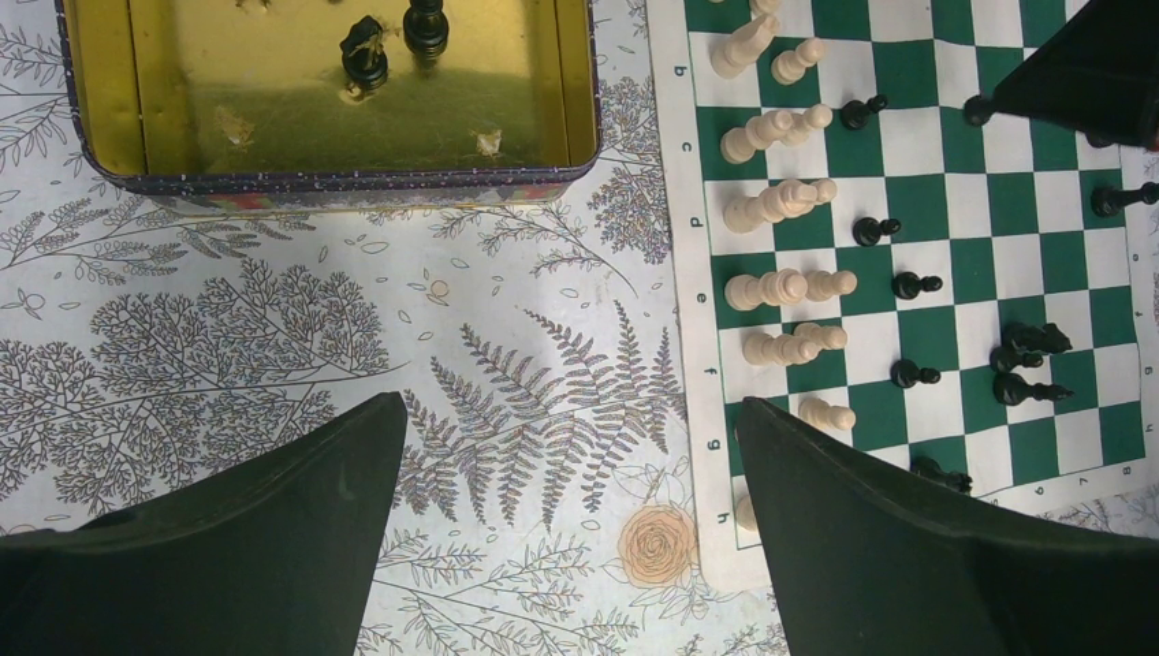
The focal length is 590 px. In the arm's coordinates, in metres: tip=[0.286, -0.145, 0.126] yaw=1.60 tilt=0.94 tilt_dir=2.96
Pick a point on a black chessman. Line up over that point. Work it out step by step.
Black chessman: at (1016, 390)
Where the gripper would land: (502, 384)
Gap right in the image ≈ 0.292 m
Gap up in the image ≈ -0.007 m
Image right, in the arm's axes = (cos(yaw), sin(yaw)) = (cos(1.60), sin(1.60)) = (-0.029, 1.000)
Image up, in the arm's axes = (-sin(yaw), cos(yaw)) = (-1.000, -0.029)
Move = gap right × image right + gap up × image up = 0.292 × (-0.029, 1.000) + (-0.007) × (-1.000, -0.029) = (-0.001, 0.292) m
Target = tip + move = (0.286, -0.145) + (-0.001, 0.292) = (0.285, 0.147) m
Distance to move = √((-0.001)² + 0.292²) = 0.292 m
Lined up before moving (within 0.02 m)? 0.292 ≥ 0.02, so no
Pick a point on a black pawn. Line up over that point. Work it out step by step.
Black pawn: at (858, 110)
Where the gripper would land: (502, 384)
Gap right in the image ≈ 0.183 m
Gap up in the image ≈ 0.142 m
Image right, in the arm's axes = (cos(yaw), sin(yaw)) = (cos(1.60), sin(1.60)) = (-0.029, 1.000)
Image up, in the arm's axes = (-sin(yaw), cos(yaw)) = (-1.000, -0.029)
Move = gap right × image right + gap up × image up = 0.183 × (-0.029, 1.000) + 0.142 × (-1.000, -0.029) = (-0.147, 0.179) m
Target = tip + move = (0.286, -0.145) + (-0.147, 0.179) = (0.139, 0.034) m
Distance to move = √((-0.147)² + 0.179²) = 0.232 m
Lined up before moving (within 0.02 m)? 0.232 ≥ 0.02, so no
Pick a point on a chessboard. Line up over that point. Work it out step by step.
Chessboard: at (983, 187)
Where the gripper would land: (502, 384)
Gap right in the image ≈ 0.277 m
Gap up in the image ≈ 0.111 m
Image right, in the arm's axes = (cos(yaw), sin(yaw)) = (cos(1.60), sin(1.60)) = (-0.029, 1.000)
Image up, in the arm's axes = (-sin(yaw), cos(yaw)) = (-1.000, -0.029)
Move = gap right × image right + gap up × image up = 0.277 × (-0.029, 1.000) + 0.111 × (-1.000, -0.029) = (-0.119, 0.274) m
Target = tip + move = (0.286, -0.145) + (-0.119, 0.274) = (0.167, 0.129) m
Distance to move = √((-0.119)² + 0.274²) = 0.299 m
Lined up before moving (within 0.02 m)? 0.299 ≥ 0.02, so no
